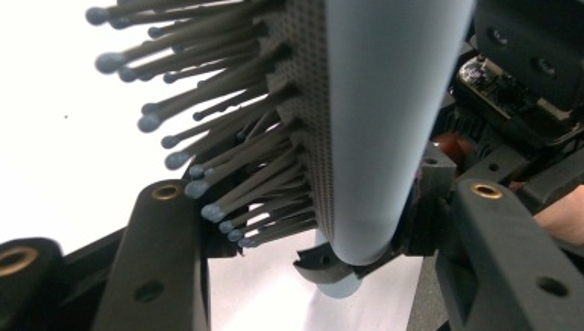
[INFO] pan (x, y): no pan in view
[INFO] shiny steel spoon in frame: no
[INFO] true distance the point at column 434, row 149 to the point at column 185, row 290 (inches): 3
[INFO] the hairbrush at pixel column 328, row 114 z-depth (inches): 2
